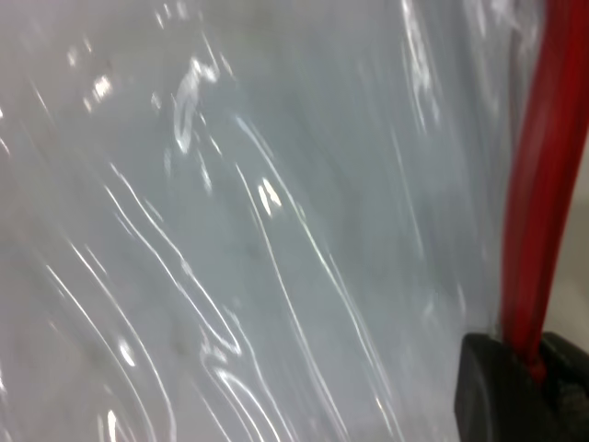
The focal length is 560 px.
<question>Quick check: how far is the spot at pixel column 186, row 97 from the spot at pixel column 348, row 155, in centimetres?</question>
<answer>~6.3 cm</answer>
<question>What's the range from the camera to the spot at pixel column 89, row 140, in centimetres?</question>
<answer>I'd estimate 21.1 cm.</answer>
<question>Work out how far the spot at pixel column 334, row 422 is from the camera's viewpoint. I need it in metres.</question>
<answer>0.187 m from the camera.</answer>
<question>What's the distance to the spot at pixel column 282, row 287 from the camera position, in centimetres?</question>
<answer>19.2 cm from the camera.</answer>
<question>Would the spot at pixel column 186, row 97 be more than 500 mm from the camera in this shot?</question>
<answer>No</answer>
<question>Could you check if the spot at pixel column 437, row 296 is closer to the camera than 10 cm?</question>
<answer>No</answer>
